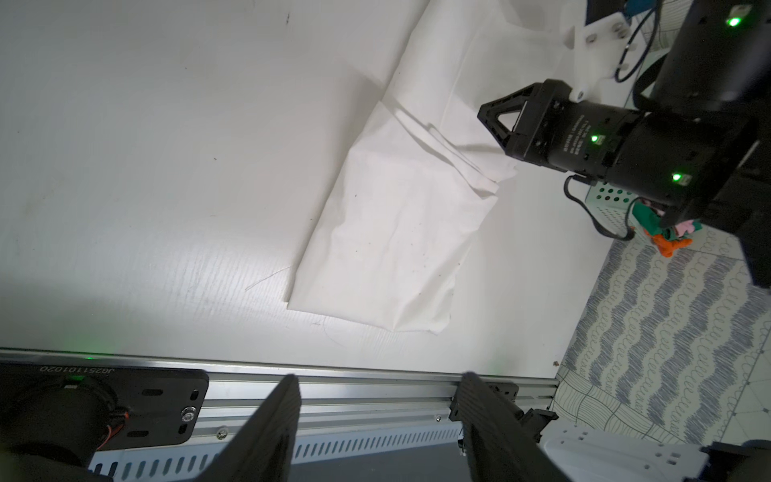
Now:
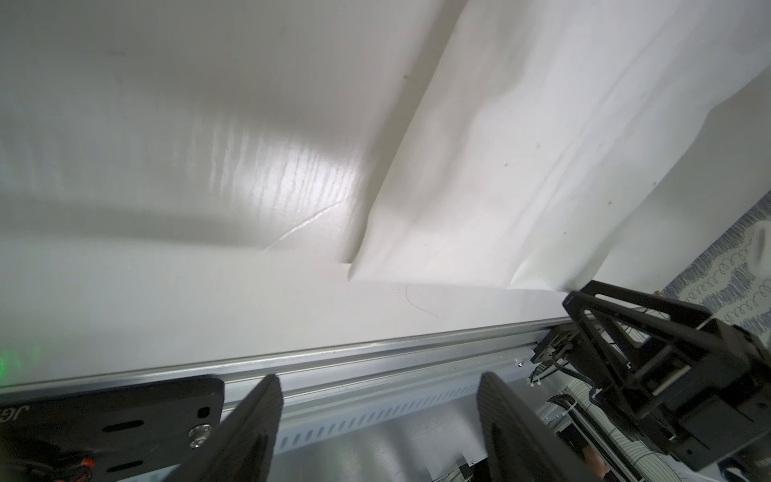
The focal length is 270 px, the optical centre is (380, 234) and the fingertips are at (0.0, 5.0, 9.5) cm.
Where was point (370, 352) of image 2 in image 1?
[309, 375]
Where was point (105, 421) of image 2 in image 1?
[144, 385]
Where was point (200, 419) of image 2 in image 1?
[191, 401]
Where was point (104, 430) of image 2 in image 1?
[142, 392]
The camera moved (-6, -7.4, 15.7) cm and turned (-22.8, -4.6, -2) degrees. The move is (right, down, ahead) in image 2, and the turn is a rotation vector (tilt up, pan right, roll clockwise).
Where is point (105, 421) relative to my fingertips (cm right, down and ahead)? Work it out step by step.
Same point in image 1: (144, 385)
Lens distortion: small
Without the rotation = (144, 385) rotated by (22.8, 4.6, 2) degrees = (201, 253)
Parallax in y = 253 - 421 = -168 px
Pixels from centre = 253 - 234 = 19 px
Depth = (focal length * move down - pixels from centre * move ahead) / parallax = (270 * (-7.4) - 19 * 15.7) / (-168) = (-1998 - 298.3) / (-168) = -2296.3 / (-168) = 13.7 cm
Right of the camera ~ -14.0 cm
Down from the camera ~ 8.9 cm
Offset = (right, down, depth) - fingertips = (-14.0, 8.9, 13.7) - (0.0, 5.0, 9.5) = (-14.0, 3.9, 4.2) cm
Between the fingers? no
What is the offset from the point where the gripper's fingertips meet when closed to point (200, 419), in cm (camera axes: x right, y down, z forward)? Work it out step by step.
Same point in image 1: (191, 401)
Lens distortion: small
Without the rotation = (191, 401) rotated by (22.8, 4.6, 2) degrees = (241, 267)
Parallax in y = 267 - 419 = -152 px
Pixels from centre = 267 - 234 = 33 px
Depth = (focal length * move down - pixels from centre * move ahead) / parallax = (270 * (-7.4) - 33 * 15.7) / (-152) = (-1998 - 518.1) / (-152) = -2516.1 / (-152) = 16.6 cm
Right of the camera ~ -11.1 cm
Down from the camera ~ 10.6 cm
Offset = (right, down, depth) - fingertips = (-11.1, 10.6, 16.6) - (0.0, 5.0, 9.5) = (-11.1, 5.6, 7.1) cm
Between the fingers? no
